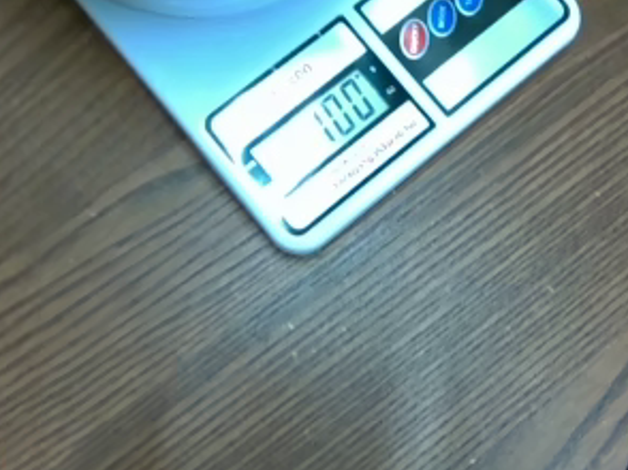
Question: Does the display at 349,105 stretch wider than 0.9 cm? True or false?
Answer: True.

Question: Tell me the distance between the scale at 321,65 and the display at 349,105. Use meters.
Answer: 0.019 m.

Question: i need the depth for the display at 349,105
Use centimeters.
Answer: 26.0 cm.

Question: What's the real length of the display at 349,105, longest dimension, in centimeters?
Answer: 5.2 cm.

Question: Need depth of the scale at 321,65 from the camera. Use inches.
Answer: 10.3 in.

